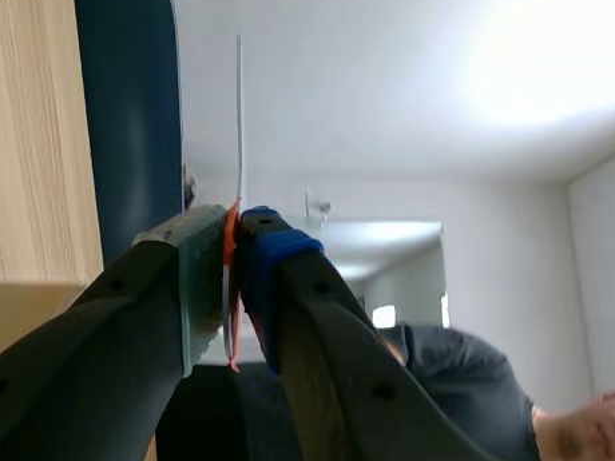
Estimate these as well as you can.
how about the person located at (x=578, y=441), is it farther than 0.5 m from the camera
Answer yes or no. yes
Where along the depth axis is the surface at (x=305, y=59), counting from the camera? ~1.66 m
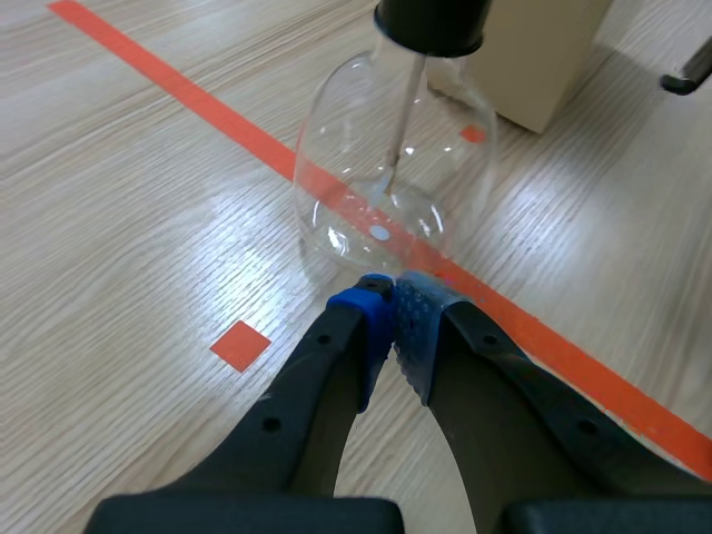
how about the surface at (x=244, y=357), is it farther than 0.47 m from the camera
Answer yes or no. no
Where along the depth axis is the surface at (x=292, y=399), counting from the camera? ~0.08 m
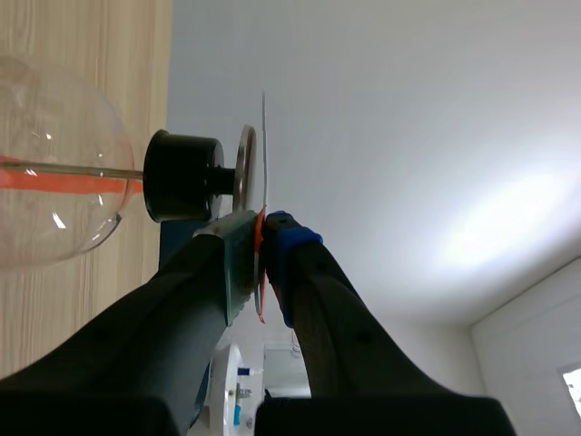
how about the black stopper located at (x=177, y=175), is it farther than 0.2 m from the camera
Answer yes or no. no
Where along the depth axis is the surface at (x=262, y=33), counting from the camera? ~0.96 m
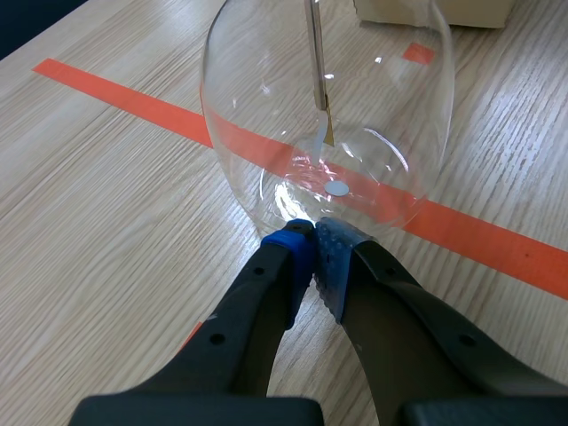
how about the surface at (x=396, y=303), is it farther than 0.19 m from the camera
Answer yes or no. no
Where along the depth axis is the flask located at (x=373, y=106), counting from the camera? ~0.20 m
